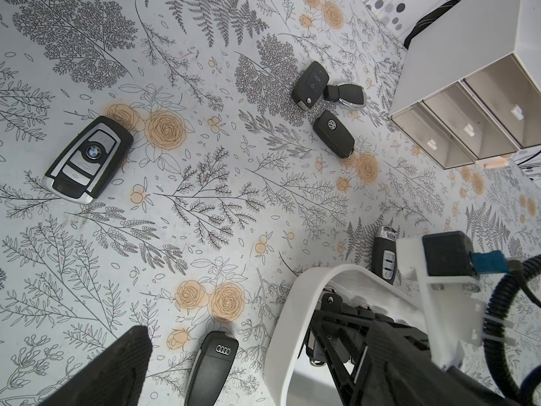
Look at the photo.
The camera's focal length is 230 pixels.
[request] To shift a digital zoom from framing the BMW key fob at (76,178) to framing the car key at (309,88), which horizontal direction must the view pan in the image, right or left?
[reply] right
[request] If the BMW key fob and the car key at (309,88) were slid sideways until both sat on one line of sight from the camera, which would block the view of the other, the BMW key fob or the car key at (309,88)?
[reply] the BMW key fob
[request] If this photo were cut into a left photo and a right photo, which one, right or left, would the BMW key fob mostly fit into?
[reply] left
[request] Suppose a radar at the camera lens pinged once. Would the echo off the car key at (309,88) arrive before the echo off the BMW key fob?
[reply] no
